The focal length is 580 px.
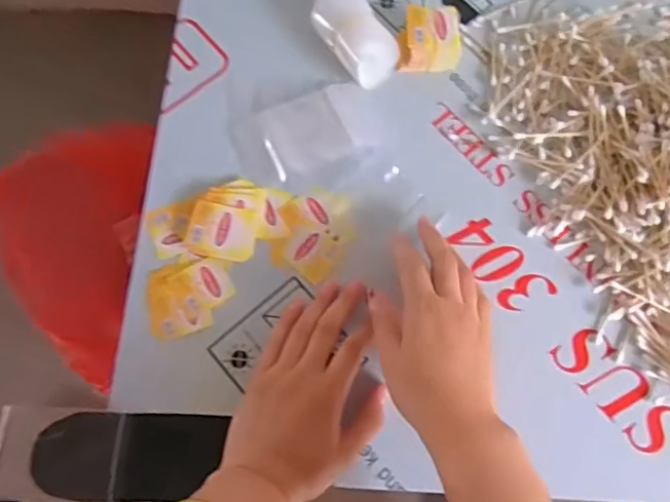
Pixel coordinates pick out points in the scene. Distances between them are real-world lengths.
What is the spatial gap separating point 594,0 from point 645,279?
27.9cm

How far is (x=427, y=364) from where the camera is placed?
0.38 metres

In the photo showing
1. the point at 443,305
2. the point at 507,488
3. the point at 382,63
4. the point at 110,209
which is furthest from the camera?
the point at 110,209

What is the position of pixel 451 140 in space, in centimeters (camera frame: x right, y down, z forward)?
(10.6, -10.0, 50.6)

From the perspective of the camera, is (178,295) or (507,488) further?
(178,295)

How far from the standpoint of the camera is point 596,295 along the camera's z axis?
457 mm

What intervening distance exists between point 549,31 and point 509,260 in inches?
8.90

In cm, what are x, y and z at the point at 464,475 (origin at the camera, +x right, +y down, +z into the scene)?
(7.8, 13.1, 33.6)

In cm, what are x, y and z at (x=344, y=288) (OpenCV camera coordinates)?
(1.0, 3.0, 47.1)

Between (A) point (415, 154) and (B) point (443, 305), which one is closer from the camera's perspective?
(B) point (443, 305)

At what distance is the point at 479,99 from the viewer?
514 millimetres

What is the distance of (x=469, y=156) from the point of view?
19.76 inches

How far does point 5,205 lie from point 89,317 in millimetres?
169

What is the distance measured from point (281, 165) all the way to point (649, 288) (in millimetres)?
323

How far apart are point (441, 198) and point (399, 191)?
0.04m

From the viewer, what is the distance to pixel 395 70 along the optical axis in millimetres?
523

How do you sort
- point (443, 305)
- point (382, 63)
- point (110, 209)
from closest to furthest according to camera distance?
1. point (443, 305)
2. point (382, 63)
3. point (110, 209)

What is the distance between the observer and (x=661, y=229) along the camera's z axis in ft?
1.45

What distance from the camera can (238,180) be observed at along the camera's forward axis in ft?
1.68

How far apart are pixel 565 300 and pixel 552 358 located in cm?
4.9

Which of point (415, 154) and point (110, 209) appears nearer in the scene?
point (415, 154)

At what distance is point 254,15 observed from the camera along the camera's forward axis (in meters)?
0.56

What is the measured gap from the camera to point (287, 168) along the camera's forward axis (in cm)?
50.4
